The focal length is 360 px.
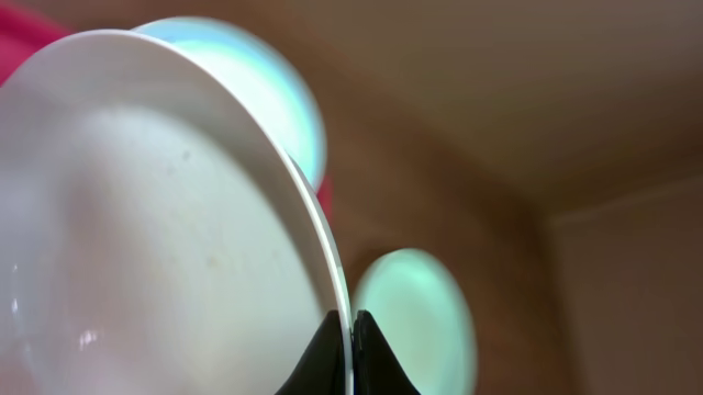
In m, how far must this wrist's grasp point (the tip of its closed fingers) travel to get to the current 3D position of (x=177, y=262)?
0.067

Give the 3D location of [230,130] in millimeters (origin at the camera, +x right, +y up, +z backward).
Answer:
(-37, 21, -111)

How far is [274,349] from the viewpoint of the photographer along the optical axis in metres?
0.112

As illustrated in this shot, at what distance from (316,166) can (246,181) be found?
0.260 m

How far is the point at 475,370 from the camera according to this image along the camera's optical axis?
0.440m

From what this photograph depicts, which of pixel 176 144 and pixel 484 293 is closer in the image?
pixel 176 144

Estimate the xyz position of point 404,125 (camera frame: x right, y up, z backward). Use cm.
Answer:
(8.6, 10.7, -54.3)

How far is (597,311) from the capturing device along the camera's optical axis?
704mm

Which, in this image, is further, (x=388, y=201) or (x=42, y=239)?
(x=388, y=201)

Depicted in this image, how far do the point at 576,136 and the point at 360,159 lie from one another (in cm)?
43.1

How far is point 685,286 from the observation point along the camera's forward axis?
622 mm

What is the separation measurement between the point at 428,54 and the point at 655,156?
49.5cm

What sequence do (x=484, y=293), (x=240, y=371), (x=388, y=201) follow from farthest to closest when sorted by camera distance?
(x=484, y=293)
(x=388, y=201)
(x=240, y=371)

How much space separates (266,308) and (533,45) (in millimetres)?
518

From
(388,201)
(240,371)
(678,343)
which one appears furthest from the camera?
(678,343)

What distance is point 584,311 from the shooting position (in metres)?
0.718

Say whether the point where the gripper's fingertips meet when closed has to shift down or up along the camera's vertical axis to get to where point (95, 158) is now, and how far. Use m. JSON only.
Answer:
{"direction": "up", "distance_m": 0.049}

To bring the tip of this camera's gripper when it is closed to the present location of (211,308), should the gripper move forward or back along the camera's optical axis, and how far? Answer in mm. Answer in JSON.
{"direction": "forward", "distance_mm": 24}

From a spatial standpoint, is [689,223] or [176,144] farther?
[689,223]

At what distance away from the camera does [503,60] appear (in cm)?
50.4

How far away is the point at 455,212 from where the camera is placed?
54.9 cm

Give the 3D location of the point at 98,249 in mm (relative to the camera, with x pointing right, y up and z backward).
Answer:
(-96, -21, -136)

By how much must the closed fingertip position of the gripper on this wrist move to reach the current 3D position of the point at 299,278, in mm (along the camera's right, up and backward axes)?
(-15, 10, -15)

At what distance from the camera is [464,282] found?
0.493 metres

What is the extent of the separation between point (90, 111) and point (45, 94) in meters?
0.014

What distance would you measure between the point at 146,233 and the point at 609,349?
827mm

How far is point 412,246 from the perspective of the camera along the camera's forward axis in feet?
1.464
